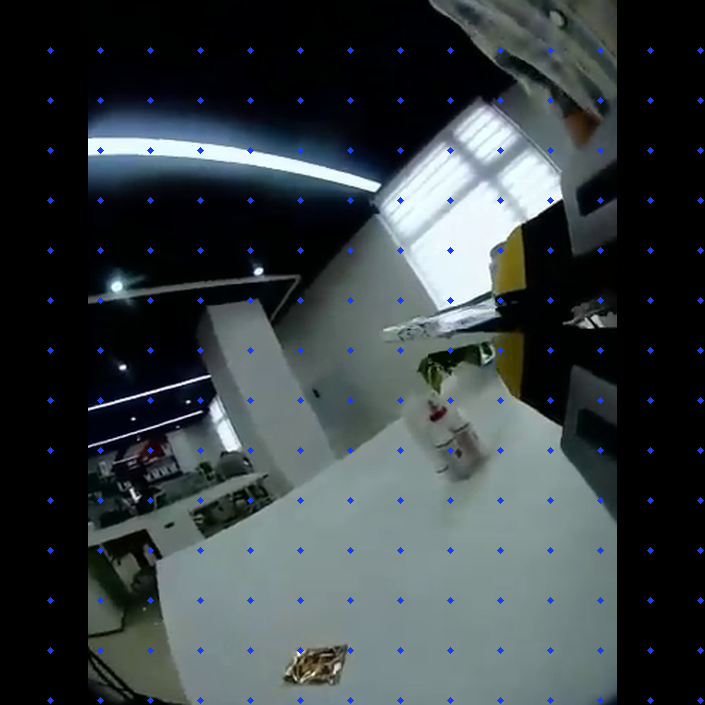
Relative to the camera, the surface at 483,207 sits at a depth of seven feet.
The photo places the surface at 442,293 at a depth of nine feet.
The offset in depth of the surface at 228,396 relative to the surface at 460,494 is eight feet.
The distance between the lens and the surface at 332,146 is seven feet.
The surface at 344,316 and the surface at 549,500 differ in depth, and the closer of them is the surface at 549,500.
